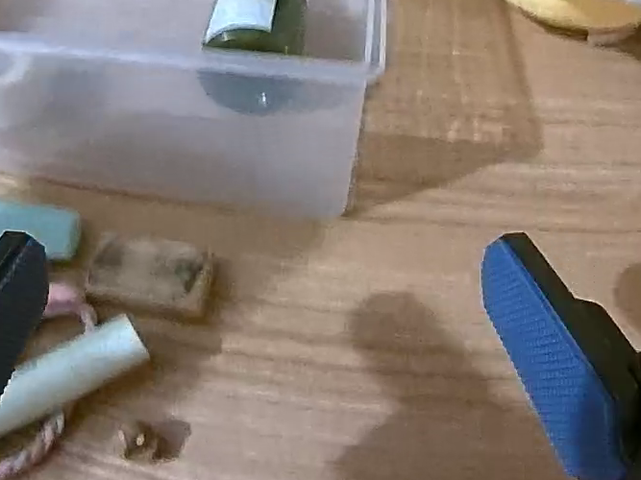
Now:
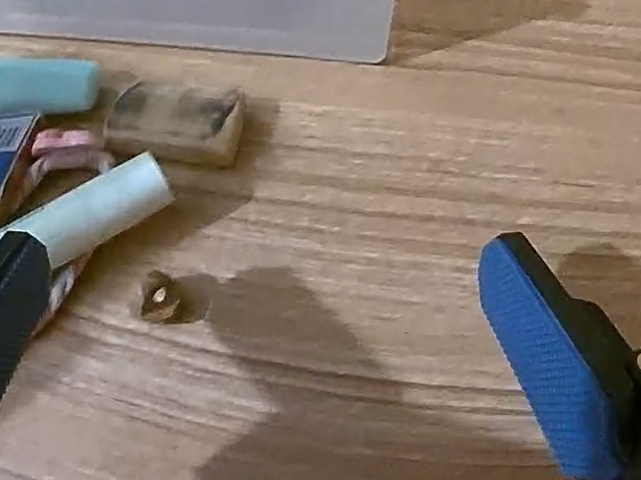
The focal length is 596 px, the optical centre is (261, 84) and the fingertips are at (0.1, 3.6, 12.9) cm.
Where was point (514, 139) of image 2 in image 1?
[463, 290]
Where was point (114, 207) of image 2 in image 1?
[97, 361]
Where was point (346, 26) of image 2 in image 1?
[308, 183]
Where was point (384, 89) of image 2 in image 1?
[343, 244]
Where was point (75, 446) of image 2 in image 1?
out of view
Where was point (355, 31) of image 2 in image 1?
[317, 188]
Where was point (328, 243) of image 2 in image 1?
[287, 392]
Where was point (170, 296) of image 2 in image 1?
[149, 439]
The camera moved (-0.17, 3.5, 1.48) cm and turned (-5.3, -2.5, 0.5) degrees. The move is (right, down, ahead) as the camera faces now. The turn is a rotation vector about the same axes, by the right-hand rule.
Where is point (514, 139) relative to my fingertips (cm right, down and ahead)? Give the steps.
In image 1: (463, 290)
Lens distortion: too large to triangulate
Estimated depth ≈ 17.2 cm
Right of the camera ≈ 7.9 cm
Down from the camera ≈ 1.7 cm
From the fingertips = (right, down, depth) - fingertips = (7.9, 1.7, 17.2) - (0.1, 3.6, 12.9) = (7.8, -1.9, 4.3) cm
If I closed now, would that point be between the fingertips? no
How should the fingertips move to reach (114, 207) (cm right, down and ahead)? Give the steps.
In image 1: (97, 361)
Lens distortion: too large to triangulate
Estimated depth ≈ 14.6 cm
Right of the camera = (x - centre x) · depth / focal length = (114 - 261) · 14.6 / 596 = -3.6 cm
Down from the camera = (y - centre y) · depth / focal length = (207 - 84) · 14.6 / 596 = 3.0 cm
From the fingertips = (right, down, depth) - fingertips = (-3.6, 3.0, 14.6) - (0.1, 3.6, 12.9) = (-3.7, -0.6, 1.7) cm
If I closed now, would that point be between the fingertips? no
